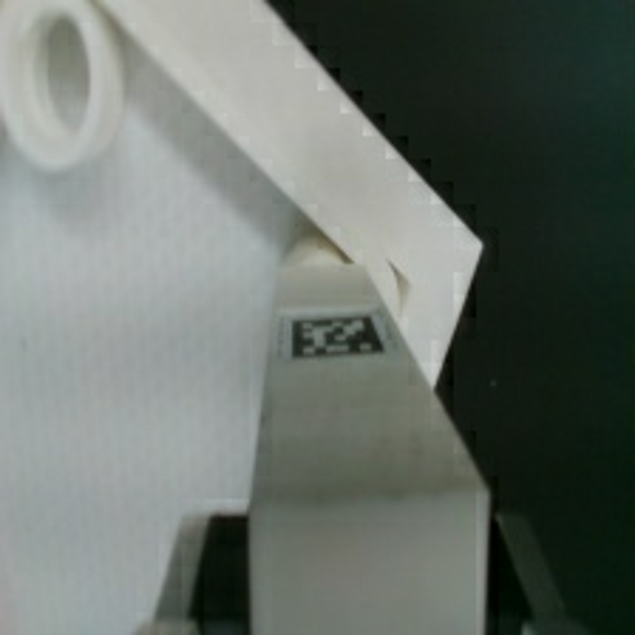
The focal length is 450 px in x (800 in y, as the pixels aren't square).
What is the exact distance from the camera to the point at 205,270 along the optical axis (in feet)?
0.605

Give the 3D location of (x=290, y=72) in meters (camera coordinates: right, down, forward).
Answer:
(-0.011, -0.046, 0.153)

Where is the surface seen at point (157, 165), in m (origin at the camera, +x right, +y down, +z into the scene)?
(-0.065, -0.033, 0.177)

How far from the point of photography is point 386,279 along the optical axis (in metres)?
0.166

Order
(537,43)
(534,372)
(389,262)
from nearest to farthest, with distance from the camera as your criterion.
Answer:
(389,262)
(537,43)
(534,372)

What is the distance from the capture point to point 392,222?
16.5cm

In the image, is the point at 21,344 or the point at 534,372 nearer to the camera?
the point at 21,344

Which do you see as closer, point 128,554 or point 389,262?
point 389,262

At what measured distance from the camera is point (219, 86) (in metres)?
0.151

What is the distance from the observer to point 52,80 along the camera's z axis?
6.64 inches

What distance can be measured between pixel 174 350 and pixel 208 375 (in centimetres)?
1.5

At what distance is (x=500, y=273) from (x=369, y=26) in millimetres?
84

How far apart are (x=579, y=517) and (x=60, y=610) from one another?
0.799 ft

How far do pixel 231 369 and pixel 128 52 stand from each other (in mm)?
80

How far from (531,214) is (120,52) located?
0.172 metres

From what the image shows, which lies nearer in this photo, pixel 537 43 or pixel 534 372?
pixel 537 43

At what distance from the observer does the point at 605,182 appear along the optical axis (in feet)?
0.655

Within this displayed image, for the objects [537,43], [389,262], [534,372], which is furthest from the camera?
[534,372]

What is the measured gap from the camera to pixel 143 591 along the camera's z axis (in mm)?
200

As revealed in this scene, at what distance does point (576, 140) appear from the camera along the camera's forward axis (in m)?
0.196

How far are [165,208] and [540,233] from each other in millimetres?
160

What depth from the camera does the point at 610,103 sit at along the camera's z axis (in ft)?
0.640

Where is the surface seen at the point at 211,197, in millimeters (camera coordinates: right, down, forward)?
(-45, -26, 181)
